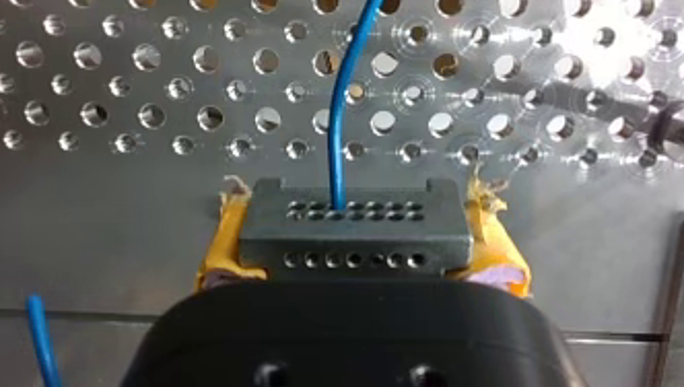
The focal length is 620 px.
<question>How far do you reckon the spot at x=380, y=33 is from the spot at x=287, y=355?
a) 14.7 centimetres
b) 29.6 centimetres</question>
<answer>a</answer>
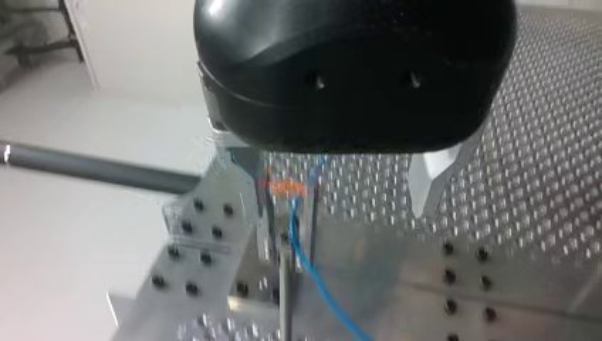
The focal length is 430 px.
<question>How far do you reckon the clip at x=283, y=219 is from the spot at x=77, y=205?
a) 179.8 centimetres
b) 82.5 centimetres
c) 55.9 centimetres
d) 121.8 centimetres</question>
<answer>d</answer>
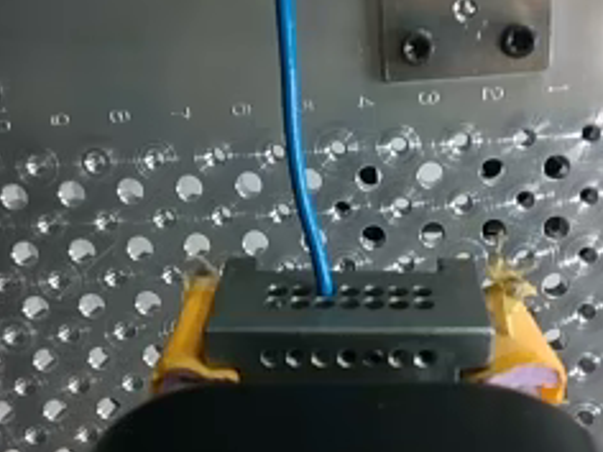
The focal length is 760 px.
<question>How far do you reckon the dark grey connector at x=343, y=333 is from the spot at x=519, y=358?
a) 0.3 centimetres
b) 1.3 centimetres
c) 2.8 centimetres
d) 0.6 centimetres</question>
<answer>c</answer>
